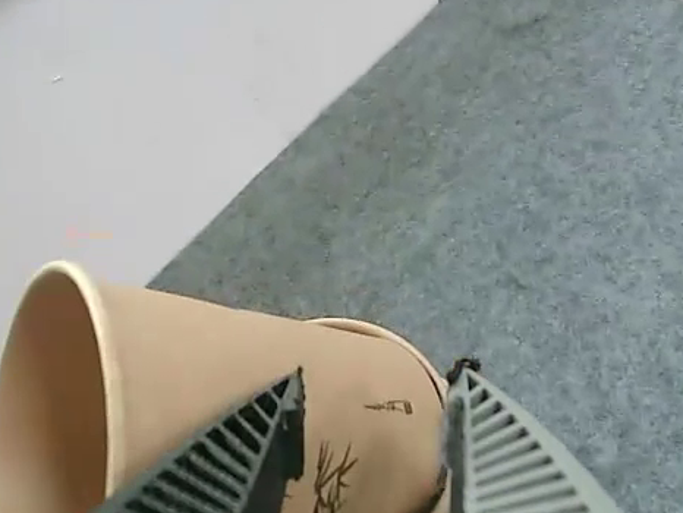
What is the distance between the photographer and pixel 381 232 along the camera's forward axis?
0.456 m

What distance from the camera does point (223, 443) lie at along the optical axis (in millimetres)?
111

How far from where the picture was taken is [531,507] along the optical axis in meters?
0.090

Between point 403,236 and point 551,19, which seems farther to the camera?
point 551,19

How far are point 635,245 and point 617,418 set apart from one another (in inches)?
4.46

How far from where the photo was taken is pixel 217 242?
0.493 metres

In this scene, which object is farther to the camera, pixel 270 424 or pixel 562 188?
pixel 562 188

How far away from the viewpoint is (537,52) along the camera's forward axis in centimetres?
53.4

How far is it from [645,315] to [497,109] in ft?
0.673

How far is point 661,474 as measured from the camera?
1.022 feet

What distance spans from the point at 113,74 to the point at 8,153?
3.11 inches

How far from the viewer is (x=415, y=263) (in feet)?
1.414

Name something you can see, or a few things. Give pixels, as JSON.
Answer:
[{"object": "paper cup", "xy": [150, 375]}]

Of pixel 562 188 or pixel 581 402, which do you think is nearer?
pixel 581 402

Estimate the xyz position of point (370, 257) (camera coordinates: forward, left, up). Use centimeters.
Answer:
(44.5, -1.9, -0.1)

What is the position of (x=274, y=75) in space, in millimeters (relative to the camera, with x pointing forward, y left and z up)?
(504, 50, 136)

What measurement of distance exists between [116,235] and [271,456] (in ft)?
1.208

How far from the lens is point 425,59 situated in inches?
22.37
